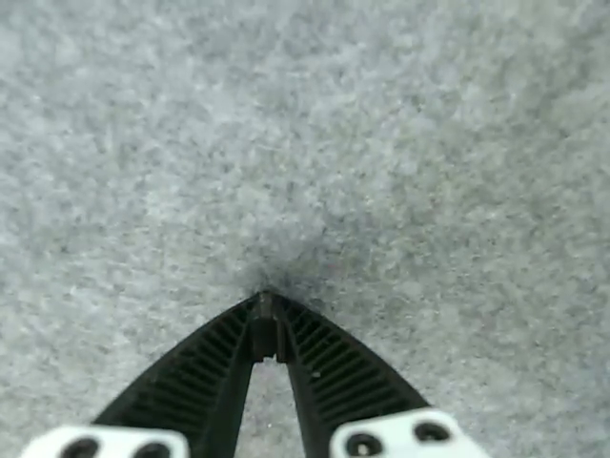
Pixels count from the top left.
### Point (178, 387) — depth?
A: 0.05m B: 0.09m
B: 0.09m

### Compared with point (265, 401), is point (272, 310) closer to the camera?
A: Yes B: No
A: Yes

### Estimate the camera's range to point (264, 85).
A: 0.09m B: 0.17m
A: 0.09m

